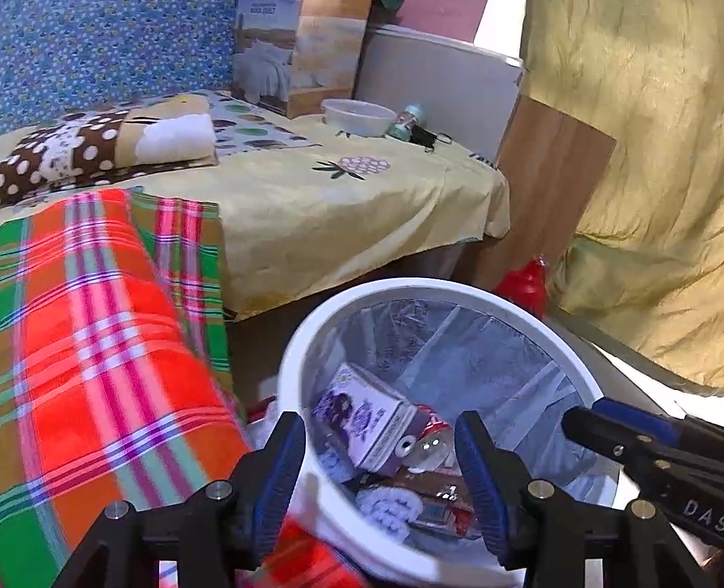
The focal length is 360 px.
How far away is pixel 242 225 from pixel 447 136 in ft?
2.601

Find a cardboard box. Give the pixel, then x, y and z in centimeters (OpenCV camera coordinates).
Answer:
[299,42], at (-19.6, -75.4, 88.6)

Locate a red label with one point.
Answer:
(434,421)

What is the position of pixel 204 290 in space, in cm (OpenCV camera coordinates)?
(-18.3, -0.7, 39.7)

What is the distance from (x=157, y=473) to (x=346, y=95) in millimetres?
1304

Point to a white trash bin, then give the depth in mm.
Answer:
(293,378), 198 mm

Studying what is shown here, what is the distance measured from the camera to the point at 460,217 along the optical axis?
0.833 m

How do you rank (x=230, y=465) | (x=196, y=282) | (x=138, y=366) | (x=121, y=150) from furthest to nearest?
(x=121, y=150) → (x=196, y=282) → (x=138, y=366) → (x=230, y=465)

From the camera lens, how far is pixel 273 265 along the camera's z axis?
576 mm

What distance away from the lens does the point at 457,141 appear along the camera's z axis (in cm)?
102.4

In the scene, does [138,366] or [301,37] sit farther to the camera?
[301,37]

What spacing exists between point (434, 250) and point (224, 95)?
37.85 inches

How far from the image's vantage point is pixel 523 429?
0.293m

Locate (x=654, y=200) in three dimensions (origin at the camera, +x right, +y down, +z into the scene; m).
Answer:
(0.756, -0.270, 0.703)

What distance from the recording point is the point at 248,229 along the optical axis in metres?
0.517

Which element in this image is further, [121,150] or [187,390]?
[121,150]

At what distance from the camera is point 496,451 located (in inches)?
3.48

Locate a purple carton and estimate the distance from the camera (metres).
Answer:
(364, 419), 0.217 metres

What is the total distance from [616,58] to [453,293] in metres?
0.907

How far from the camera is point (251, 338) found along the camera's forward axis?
640 mm

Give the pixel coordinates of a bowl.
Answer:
(358, 116)

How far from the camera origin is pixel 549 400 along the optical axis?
27.4cm
